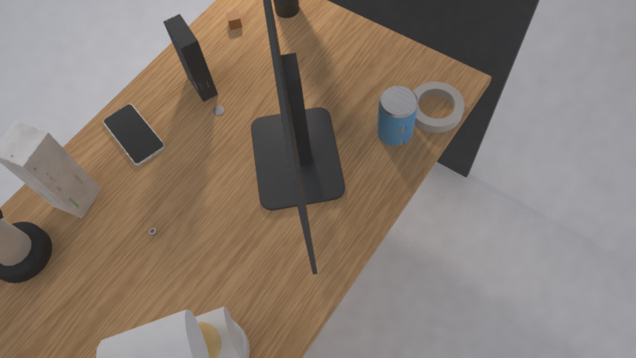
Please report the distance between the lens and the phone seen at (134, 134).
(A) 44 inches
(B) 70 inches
(A) 44 inches
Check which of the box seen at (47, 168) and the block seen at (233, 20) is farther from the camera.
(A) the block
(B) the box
(A) the block
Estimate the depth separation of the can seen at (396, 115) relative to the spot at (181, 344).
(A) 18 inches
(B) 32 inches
(A) 18 inches
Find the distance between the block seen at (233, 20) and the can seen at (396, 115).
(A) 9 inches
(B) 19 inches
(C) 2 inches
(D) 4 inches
(B) 19 inches
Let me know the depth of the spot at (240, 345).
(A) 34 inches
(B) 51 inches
(A) 34 inches
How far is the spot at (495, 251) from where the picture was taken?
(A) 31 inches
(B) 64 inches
(B) 64 inches
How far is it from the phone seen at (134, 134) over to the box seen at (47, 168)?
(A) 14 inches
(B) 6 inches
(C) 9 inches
(C) 9 inches
